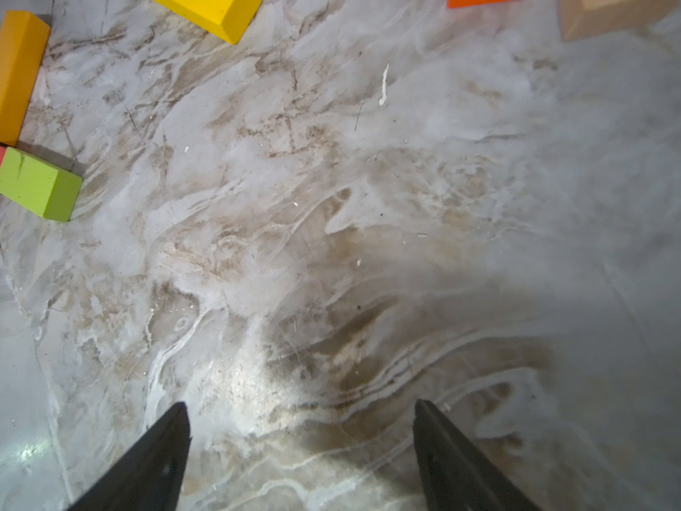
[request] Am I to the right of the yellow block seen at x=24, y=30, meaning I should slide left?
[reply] Yes.
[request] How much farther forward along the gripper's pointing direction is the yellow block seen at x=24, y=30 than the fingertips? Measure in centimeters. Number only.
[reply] 18.6
